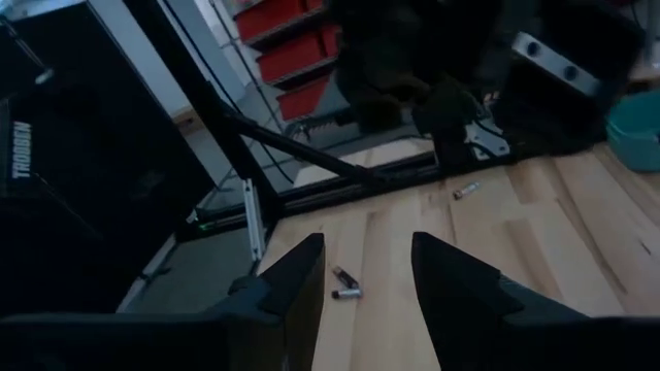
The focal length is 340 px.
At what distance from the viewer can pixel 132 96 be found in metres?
2.447

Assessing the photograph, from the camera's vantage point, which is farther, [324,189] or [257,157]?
[324,189]

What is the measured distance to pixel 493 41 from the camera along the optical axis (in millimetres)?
137

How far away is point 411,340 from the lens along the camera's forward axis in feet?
1.205

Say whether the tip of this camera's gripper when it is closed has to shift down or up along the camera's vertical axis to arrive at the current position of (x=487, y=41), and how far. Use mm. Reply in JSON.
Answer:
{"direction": "up", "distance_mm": 79}

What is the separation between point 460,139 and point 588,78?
16.73 inches

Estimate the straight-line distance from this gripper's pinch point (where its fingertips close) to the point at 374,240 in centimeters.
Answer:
42.0

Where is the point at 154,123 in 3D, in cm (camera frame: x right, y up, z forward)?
(-137.9, 49.6, 257.2)

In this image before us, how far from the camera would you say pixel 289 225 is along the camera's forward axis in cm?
65.5

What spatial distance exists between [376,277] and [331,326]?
0.088 meters

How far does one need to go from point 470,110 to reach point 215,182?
294.8 cm

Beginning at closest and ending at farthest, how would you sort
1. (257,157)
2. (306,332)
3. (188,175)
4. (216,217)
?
(306,332) < (257,157) < (216,217) < (188,175)

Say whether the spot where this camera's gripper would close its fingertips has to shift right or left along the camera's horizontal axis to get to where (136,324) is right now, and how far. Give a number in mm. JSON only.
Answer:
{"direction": "left", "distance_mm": 32}

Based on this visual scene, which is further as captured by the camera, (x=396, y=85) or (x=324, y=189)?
(x=324, y=189)

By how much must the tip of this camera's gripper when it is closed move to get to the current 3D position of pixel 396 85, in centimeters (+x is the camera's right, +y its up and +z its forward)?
(2.5, 7.6, 7.7)

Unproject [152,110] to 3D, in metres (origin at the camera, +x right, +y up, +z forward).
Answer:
(-1.393, 0.590, 2.567)

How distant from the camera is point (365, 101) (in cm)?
25.0

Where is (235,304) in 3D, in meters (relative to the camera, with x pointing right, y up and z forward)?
(-0.018, -0.022, 0.062)

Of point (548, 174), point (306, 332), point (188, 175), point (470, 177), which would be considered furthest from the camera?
point (188, 175)

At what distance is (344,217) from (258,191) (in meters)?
0.179

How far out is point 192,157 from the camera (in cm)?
285.9

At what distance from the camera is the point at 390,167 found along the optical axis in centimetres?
63.4

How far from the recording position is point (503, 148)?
0.538 metres

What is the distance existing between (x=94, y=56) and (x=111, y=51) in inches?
5.58

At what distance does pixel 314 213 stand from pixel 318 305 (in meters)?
0.560

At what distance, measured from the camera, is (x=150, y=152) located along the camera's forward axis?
8.221 feet

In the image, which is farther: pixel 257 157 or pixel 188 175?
pixel 188 175
